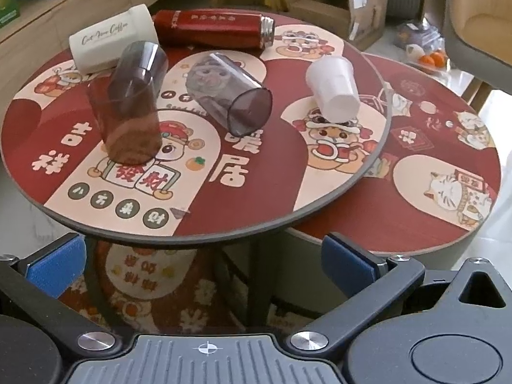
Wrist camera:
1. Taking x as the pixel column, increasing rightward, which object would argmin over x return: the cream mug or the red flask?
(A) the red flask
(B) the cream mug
B
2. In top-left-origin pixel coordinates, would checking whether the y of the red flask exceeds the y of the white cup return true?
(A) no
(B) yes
A
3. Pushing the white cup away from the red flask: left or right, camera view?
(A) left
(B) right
B
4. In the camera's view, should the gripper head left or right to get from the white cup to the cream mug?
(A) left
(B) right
A
